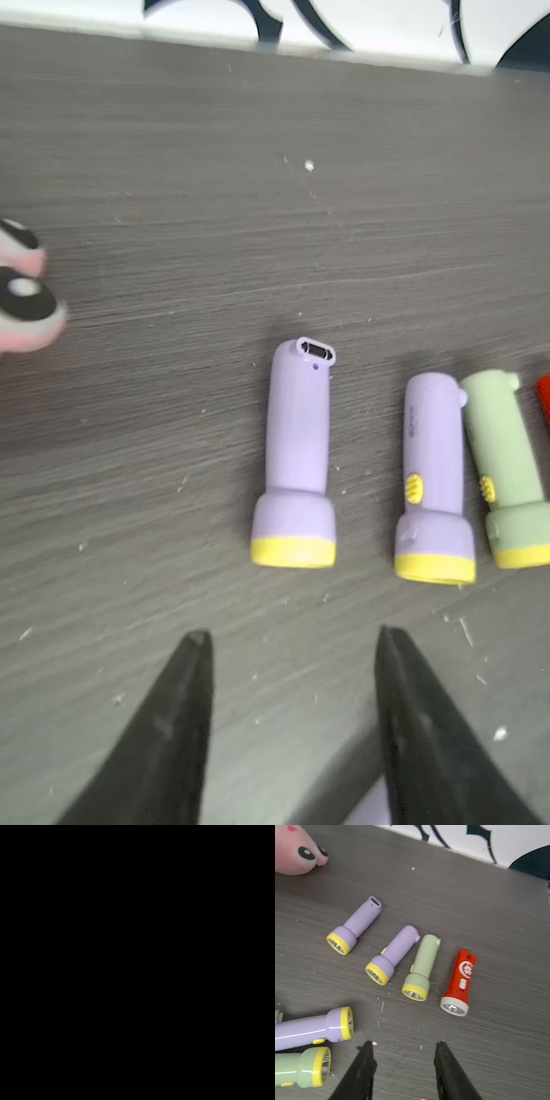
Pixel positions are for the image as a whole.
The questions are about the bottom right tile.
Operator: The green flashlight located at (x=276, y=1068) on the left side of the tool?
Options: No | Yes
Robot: Yes
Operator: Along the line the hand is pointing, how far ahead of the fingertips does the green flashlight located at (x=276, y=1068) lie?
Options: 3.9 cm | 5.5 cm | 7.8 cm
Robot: 7.8 cm
